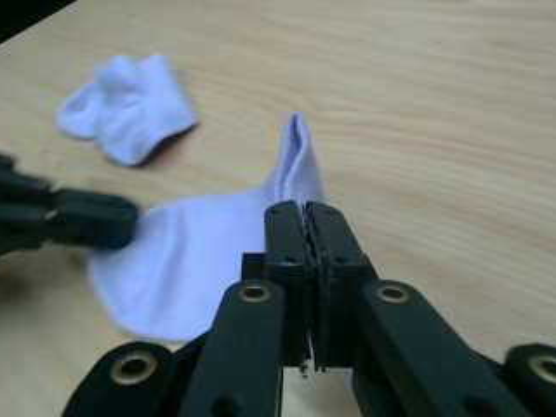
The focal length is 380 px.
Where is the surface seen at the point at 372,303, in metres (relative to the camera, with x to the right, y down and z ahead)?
(0.017, 0.017, 0.067)

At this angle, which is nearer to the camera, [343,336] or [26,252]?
[343,336]

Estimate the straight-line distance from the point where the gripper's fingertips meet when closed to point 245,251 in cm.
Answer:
7.4

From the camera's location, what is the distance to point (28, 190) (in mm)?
170

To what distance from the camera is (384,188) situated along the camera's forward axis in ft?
0.634

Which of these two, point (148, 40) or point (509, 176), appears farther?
point (148, 40)

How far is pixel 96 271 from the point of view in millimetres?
191

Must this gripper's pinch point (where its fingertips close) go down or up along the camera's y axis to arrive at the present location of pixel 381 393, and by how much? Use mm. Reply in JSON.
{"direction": "down", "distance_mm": 25}

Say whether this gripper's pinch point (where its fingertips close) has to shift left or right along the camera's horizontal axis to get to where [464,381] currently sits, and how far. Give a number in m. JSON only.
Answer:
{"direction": "right", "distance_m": 0.019}

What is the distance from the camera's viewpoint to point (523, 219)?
0.550 ft

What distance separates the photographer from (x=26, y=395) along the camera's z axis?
159 mm

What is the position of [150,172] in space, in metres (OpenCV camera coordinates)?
(-0.082, -0.023, 0.239)

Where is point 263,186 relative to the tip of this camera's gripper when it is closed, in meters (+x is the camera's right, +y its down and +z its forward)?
(-0.014, -0.018, 0.095)

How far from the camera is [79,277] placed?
19.6 cm

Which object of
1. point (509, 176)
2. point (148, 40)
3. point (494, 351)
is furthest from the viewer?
point (148, 40)

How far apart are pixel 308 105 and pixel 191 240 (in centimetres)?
12.2

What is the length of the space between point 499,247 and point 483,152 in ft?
0.194

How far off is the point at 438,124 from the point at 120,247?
18.7cm

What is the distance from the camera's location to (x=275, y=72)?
28.6 centimetres

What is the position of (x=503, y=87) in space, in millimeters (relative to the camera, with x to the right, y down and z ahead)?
(133, -71, 225)

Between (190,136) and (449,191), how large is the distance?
0.164m

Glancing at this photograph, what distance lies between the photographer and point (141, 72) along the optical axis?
0.905 ft

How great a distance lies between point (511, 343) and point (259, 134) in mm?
171

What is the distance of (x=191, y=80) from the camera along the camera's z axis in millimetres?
304

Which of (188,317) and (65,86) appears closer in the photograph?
(188,317)

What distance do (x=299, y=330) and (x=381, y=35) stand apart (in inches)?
10.81

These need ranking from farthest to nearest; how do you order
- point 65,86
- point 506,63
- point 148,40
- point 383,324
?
point 148,40
point 65,86
point 506,63
point 383,324
